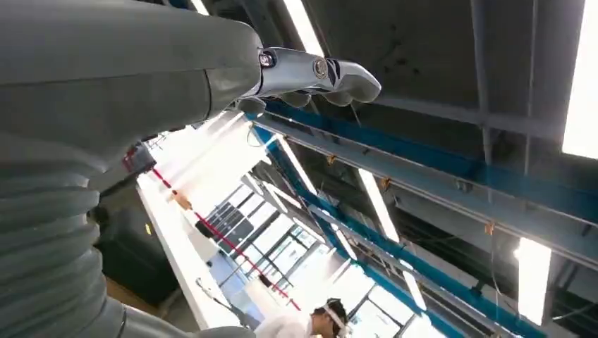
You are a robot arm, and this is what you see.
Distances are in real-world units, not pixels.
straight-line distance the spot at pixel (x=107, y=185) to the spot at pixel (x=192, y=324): 68 centimeters
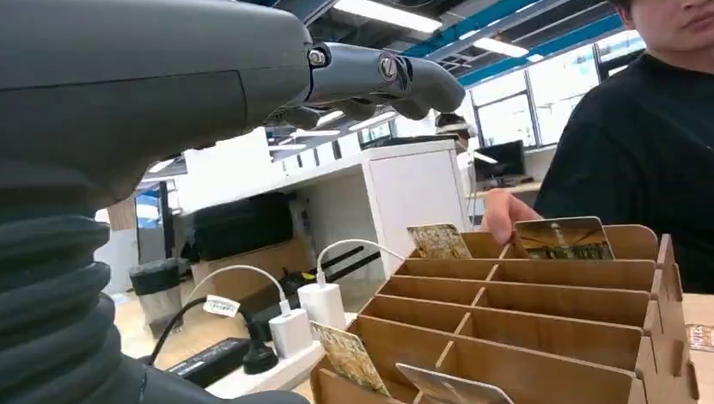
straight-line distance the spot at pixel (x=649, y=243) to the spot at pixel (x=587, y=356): 8 centimeters
